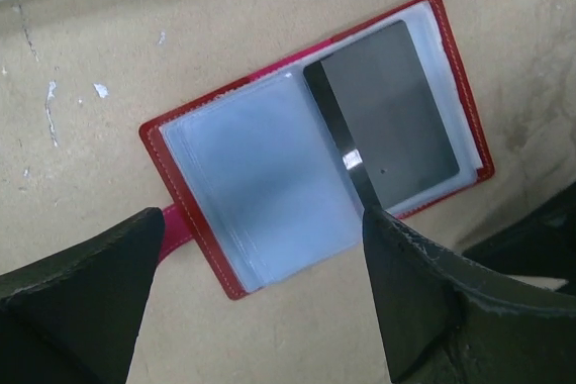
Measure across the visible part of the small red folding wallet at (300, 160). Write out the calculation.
Actual size: about 16.0 cm
Edges: (181, 216), (467, 83)
Apparent size = sqrt((467 - 181)^2 + (216 - 83)^2) = 315 px
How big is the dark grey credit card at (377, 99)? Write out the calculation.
Actual size: about 8.5 cm
Edges: (352, 43), (420, 192)
Apparent size = sqrt((420 - 352)^2 + (192 - 43)^2) = 164 px
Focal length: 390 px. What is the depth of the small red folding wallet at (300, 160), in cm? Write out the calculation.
Depth = focal length * actual size / apparent size = 390 * 16.0 / 315 = 19.8 cm
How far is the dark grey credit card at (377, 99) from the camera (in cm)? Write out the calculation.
Depth = focal length * actual size / apparent size = 390 * 8.5 / 164 = 20.2 cm
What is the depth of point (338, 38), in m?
0.191
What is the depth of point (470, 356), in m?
0.066
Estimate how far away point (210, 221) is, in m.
0.193
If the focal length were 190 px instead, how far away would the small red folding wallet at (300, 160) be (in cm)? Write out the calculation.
Depth = focal length * actual size / apparent size = 190 * 16.0 / 315 = 9.7 cm
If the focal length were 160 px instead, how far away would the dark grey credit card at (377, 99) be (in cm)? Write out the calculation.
Depth = focal length * actual size / apparent size = 160 * 8.5 / 164 = 8.3 cm
